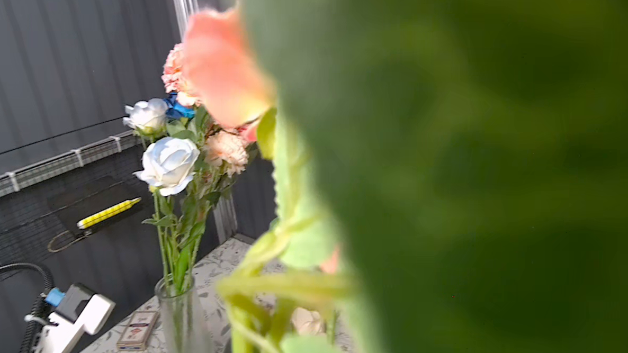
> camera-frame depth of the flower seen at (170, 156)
approximately 450 millimetres
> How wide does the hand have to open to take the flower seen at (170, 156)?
approximately 69 millimetres
